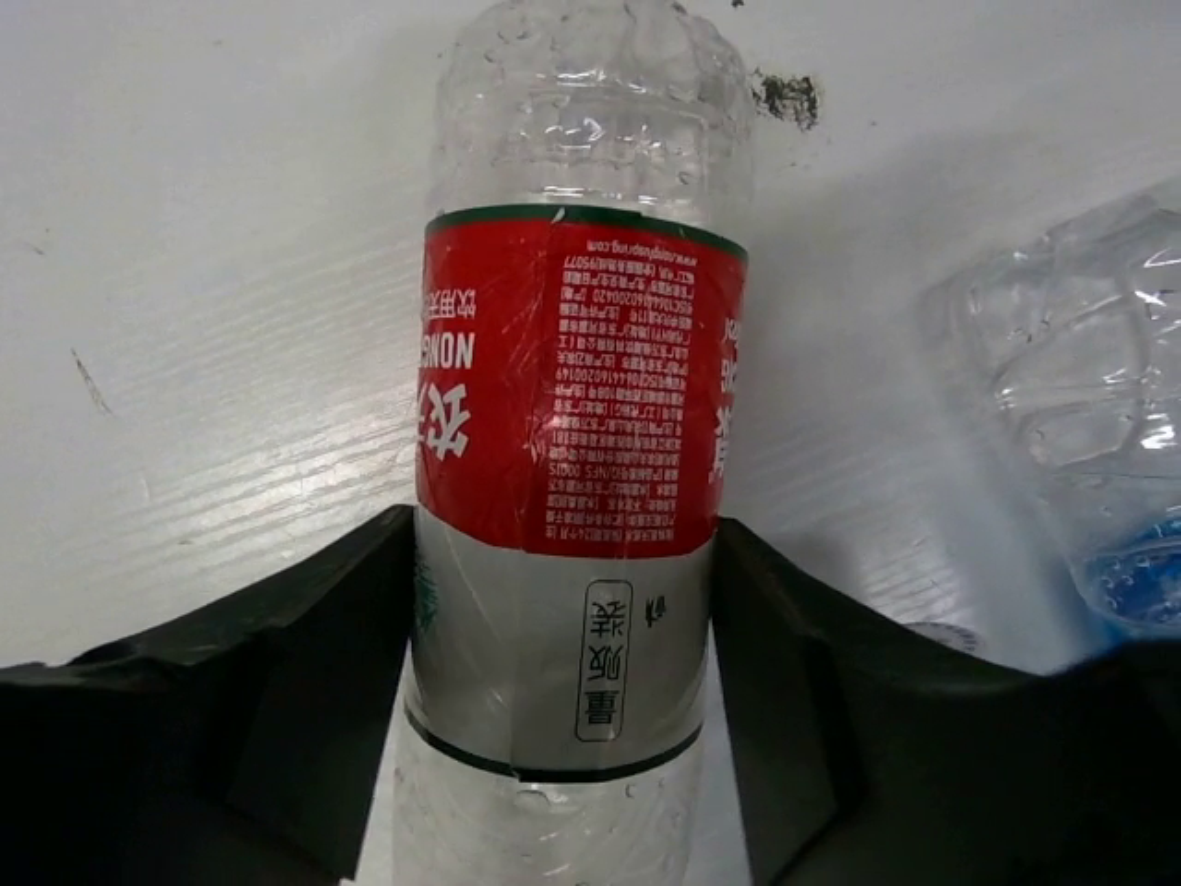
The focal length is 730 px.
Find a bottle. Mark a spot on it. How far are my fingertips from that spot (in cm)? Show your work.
Where the fingertips would meet: at (560, 531), depth ≈ 14.9 cm
Bottle: at (584, 275), depth ≈ 10.8 cm
Forward = object depth − fingertip depth = 10.8 − 14.9 = -4.1 cm
Right of the fingertips ≈ 0.5 cm
Down from the fingertips ≈ -4.2 cm
Distance = √(forward² + right² + down²) = √((-4.1)² + 0.5² + (-4.2)²) = 5.9 cm
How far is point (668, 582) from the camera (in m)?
0.118
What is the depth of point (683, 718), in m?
0.125
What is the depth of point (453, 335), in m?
0.114
